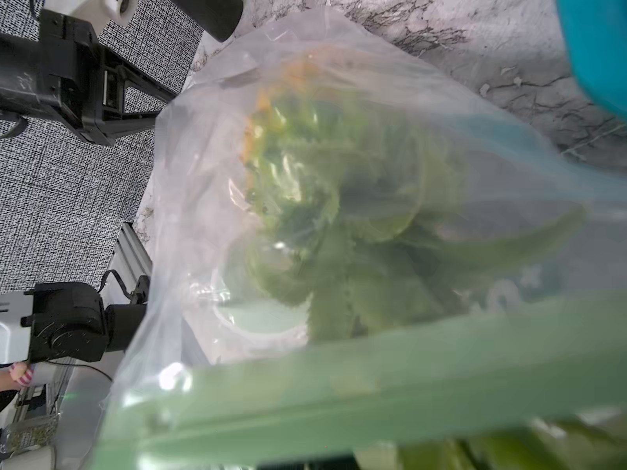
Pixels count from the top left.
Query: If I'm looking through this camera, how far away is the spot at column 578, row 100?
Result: I'd estimate 16.2 centimeters.
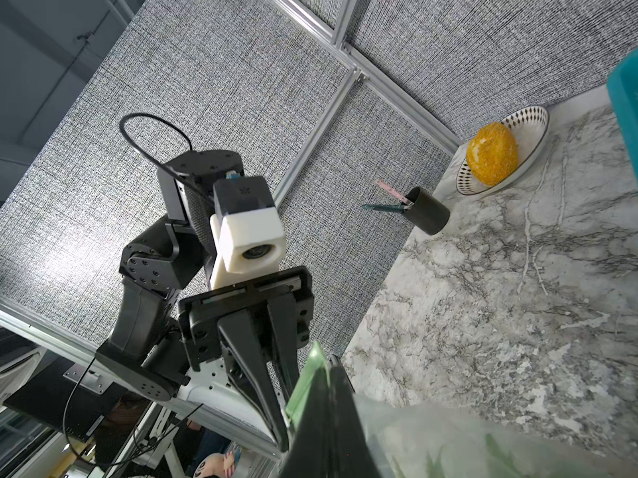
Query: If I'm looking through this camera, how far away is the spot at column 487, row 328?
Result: I'd estimate 41.2 centimeters.
